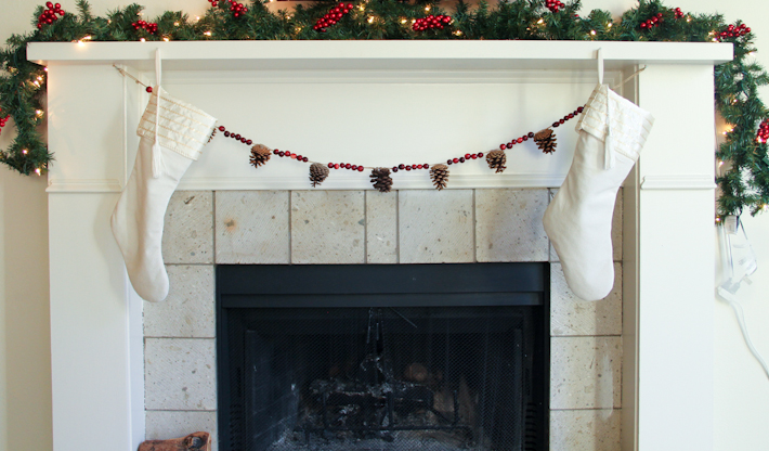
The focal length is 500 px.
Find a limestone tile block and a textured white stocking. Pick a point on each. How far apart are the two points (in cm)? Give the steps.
Limestone tile block: pixel (252, 227), depth ≈ 141.5 cm
Textured white stocking: pixel (595, 191), depth ≈ 125.1 cm
Offset in the image plane ≈ 89.5 cm
Depth offset = 141.5 − 125.1 = 16.4 cm
Straight-line distance = √(offset in the image plane² + depth offset²) = √(89.5² + 16.4²) = 91.0 cm
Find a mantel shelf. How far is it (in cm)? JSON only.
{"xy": [379, 56], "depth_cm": 127.8}
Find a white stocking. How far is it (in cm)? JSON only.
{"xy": [157, 188], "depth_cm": 127.4}
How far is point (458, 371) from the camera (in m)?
1.537
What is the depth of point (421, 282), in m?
1.440
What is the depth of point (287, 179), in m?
1.400
